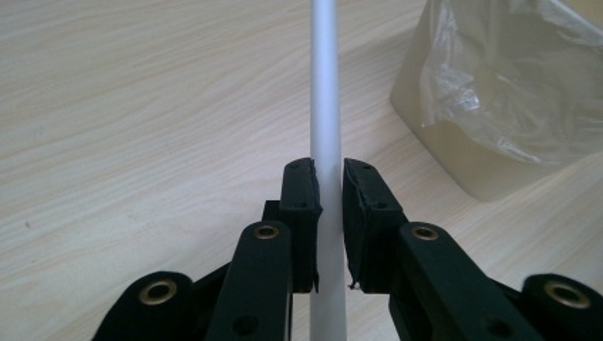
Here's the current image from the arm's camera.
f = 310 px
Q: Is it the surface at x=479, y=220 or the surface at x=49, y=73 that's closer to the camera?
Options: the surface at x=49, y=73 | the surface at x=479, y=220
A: the surface at x=479, y=220
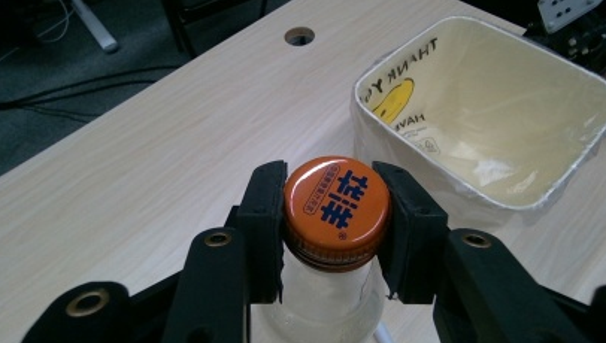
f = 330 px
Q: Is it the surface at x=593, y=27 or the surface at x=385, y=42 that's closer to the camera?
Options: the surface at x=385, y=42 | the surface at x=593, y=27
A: the surface at x=593, y=27
